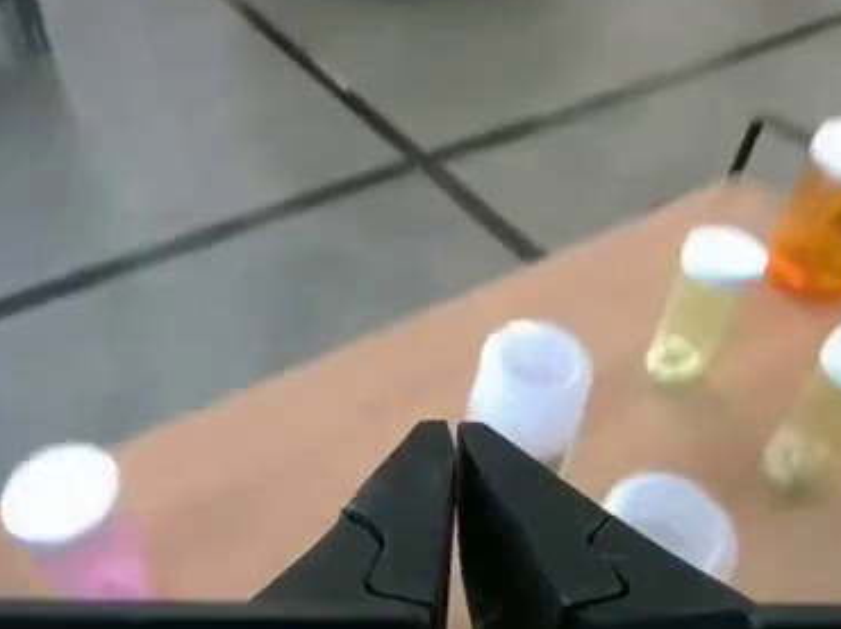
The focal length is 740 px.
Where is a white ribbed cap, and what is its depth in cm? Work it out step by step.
Location: (723, 255)
Edge pixels: (680, 255), (767, 255)
Span in pixels = 767 - 680 = 87 px
True span ≈ 2.7 cm
Distance from the camera = focal length · true span / span in pixels = 740 · 2.7 / 87 = 23.0 cm
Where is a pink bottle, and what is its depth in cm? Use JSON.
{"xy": [62, 518], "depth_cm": 16.4}
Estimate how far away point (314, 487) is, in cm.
24.3
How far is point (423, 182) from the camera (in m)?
2.005
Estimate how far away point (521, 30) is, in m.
2.655
